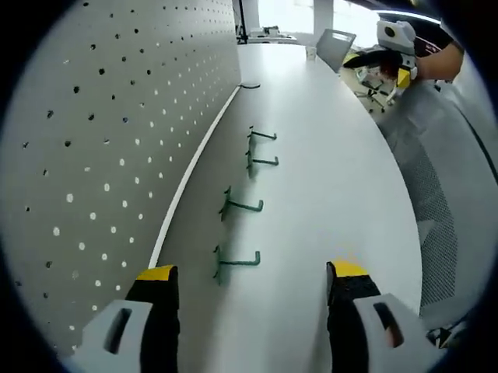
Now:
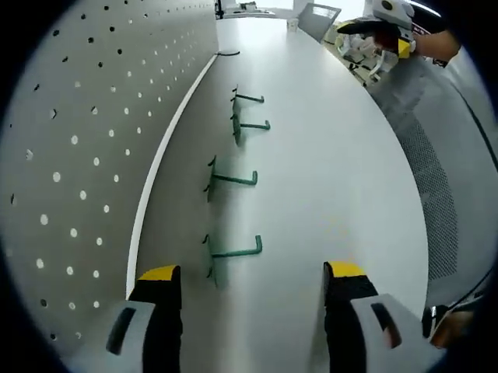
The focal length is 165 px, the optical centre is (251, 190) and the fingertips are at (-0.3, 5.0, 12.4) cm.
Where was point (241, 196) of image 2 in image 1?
[248, 220]
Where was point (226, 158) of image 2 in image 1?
[239, 189]
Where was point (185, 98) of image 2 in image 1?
[207, 133]
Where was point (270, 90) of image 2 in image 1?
[284, 125]
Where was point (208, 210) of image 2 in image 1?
[222, 227]
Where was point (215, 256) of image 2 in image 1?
[222, 262]
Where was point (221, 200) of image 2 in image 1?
[231, 221]
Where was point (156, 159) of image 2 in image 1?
[178, 192]
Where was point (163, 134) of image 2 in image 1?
[184, 170]
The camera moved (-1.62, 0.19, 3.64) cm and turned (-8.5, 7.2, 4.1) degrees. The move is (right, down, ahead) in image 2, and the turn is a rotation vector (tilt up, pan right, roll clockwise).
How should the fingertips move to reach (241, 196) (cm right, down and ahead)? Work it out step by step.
Same point in image 1: (248, 220)
Lens distortion: small
Without the rotation = (248, 220) rotated by (8.5, -7.2, -4.1) degrees = (229, 196)
Parallax in x = 229 − 241 = -12 px
Pixels from centre = 229 − 251 = -22 px
Depth = (focal length × move right − pixels from centre × move ahead) ÷ parallax = (165 × (-1.62) − (-22) × 3.64) ÷ (-12) = (-267.3 − (-80.08)) ÷ (-12) = -187.22 ÷ (-12) = 15.6 cm
Right of the camera = (x − centre x) × depth ÷ focal length = (241 − 251) × 15.6 ÷ 165 = -0.9 cm
Down from the camera = (y − centre y) × depth ÷ focal length = (196 − 190) × 15.6 ÷ 165 = 0.6 cm
From the fingertips = (right, down, depth) − fingertips = (-0.9, 0.6, 15.6) − (-0.3, 5.0, 12.4) = (-0.6, -4.4, 3.2) cm
If I closed now, would that point be between the fingertips? no
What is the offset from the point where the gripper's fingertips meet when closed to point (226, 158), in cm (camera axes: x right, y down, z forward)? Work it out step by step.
Same point in image 1: (239, 189)
Lens distortion: small
Without the rotation = (239, 189) rotated by (8.5, -7.2, -4.1) degrees = (217, 166)
Parallax in x = 217 − 226 = -9 px, too small to triangulate
Depth by eye ≈ 16.5 cm
Right of the camera = (x − centre x) × depth ÷ focal length = (226 − 251) × 16.5 ÷ 165 = -2.5 cm
Down from the camera = (y − centre y) × depth ÷ focal length = (158 − 190) × 16.5 ÷ 165 = -3.2 cm
From the fingertips = (right, down, depth) − fingertips = (-2.5, -3.2, 16.5) − (-0.3, 5.0, 12.4) = (-2.2, -8.2, 4.1) cm
If I closed now, would that point be between the fingertips? no
